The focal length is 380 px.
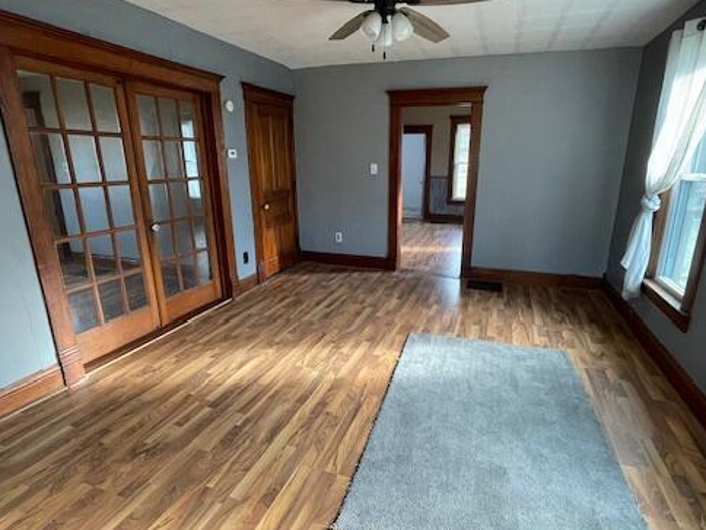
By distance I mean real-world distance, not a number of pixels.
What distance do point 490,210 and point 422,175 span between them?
4871mm

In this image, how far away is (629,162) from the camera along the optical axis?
3.51 m

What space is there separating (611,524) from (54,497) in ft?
7.63

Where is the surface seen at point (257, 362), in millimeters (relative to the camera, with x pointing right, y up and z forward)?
(-668, -698, 2798)

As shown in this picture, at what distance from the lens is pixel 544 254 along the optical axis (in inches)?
164

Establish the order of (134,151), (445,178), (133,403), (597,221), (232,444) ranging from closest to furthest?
(232,444), (133,403), (134,151), (597,221), (445,178)

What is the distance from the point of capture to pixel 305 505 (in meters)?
1.64

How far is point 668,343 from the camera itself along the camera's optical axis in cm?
243

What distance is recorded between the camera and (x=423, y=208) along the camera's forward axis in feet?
27.3

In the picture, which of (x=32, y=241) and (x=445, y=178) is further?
(x=445, y=178)

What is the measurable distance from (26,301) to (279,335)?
5.17 feet

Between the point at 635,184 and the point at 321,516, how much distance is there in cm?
368

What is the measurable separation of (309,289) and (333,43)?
2465mm

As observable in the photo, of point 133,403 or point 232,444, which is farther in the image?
point 133,403

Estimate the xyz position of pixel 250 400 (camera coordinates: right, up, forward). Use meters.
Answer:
(-0.61, -0.82, 2.37)

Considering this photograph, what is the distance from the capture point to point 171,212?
3.38 meters

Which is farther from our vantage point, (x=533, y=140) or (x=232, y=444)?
(x=533, y=140)

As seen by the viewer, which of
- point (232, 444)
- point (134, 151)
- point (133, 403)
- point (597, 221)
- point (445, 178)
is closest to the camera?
point (232, 444)

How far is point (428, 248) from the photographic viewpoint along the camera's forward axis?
604cm

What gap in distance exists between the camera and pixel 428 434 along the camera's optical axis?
199cm

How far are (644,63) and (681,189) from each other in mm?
1607

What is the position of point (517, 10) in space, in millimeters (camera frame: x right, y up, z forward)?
(1205, 1850, 2669)

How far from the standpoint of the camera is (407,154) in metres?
9.22
